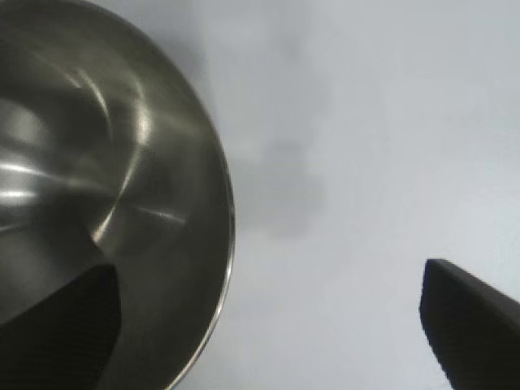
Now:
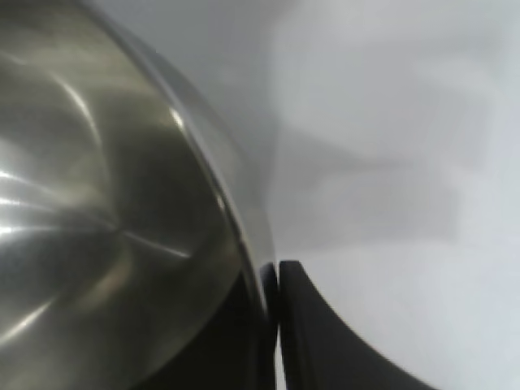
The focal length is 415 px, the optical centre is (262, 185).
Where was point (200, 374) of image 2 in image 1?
on the gripper
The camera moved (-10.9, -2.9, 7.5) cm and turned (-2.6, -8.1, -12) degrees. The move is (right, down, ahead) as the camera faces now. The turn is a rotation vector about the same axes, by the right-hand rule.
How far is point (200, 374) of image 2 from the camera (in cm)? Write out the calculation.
Same point in image 1: it moves with the camera, so can't triangulate
Estimated depth ≈ 6.7 cm
